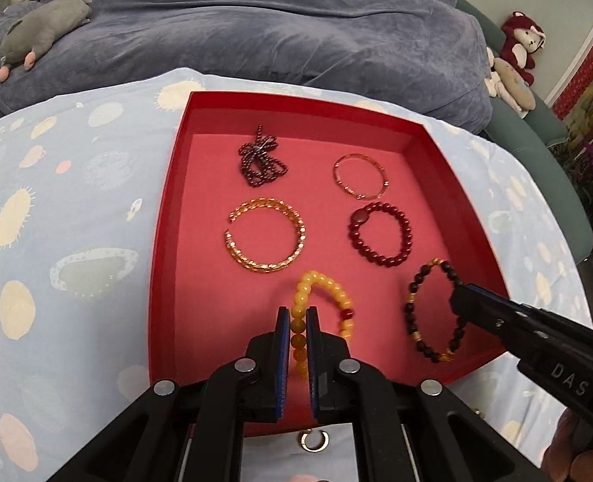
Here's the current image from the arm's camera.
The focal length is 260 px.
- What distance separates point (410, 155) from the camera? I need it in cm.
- 27.4cm
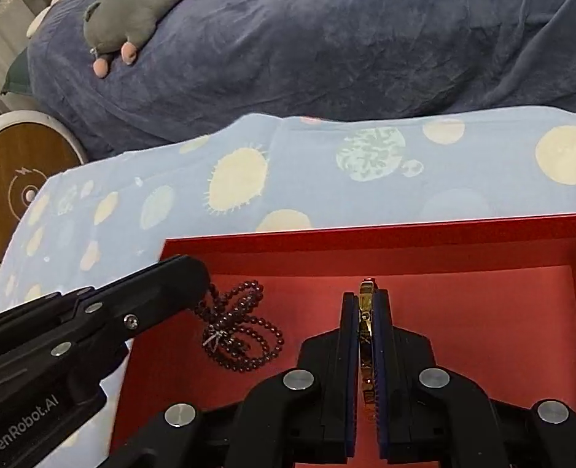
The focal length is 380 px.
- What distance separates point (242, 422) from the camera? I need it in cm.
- 7.1cm
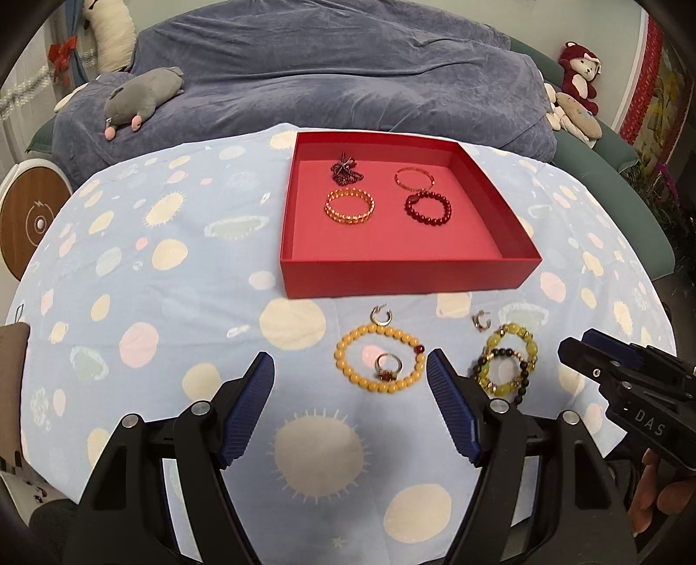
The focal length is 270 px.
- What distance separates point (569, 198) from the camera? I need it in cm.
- 41.3cm
